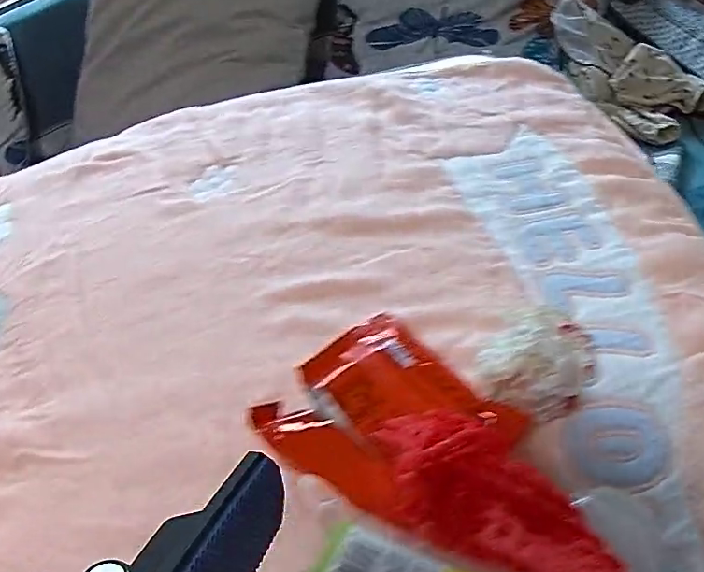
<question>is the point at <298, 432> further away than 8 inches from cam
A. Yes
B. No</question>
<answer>A</answer>
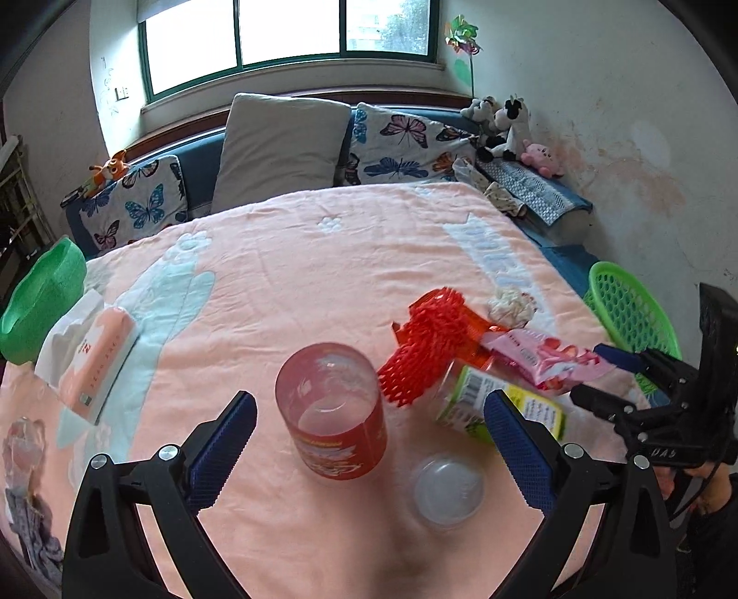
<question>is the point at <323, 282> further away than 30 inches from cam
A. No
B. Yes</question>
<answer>A</answer>
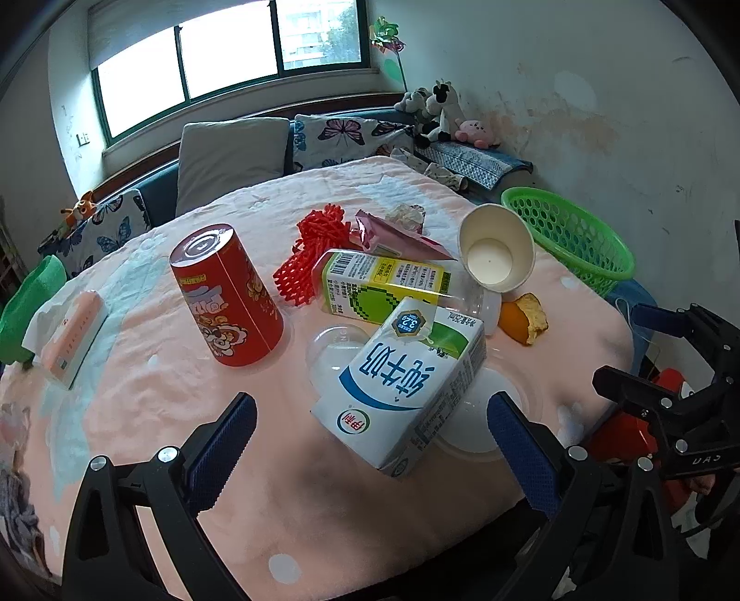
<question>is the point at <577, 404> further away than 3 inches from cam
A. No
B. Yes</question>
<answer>B</answer>
